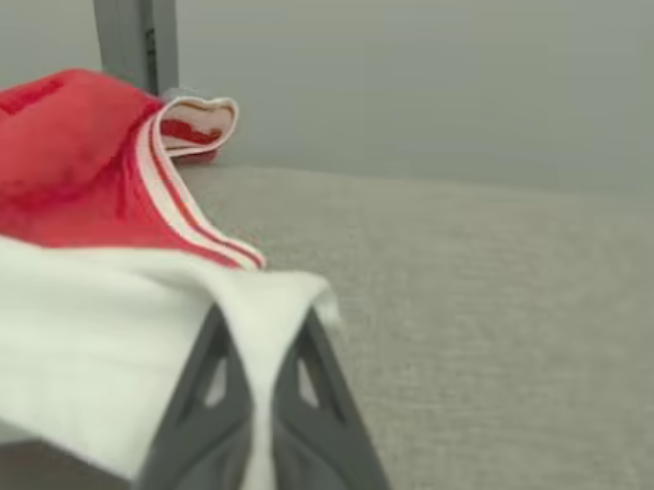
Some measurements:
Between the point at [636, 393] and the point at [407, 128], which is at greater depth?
point at [407, 128]
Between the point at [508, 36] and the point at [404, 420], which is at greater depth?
point at [508, 36]
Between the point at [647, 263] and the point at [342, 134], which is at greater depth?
point at [342, 134]
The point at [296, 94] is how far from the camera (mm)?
574
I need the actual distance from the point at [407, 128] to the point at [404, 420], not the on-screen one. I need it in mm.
414
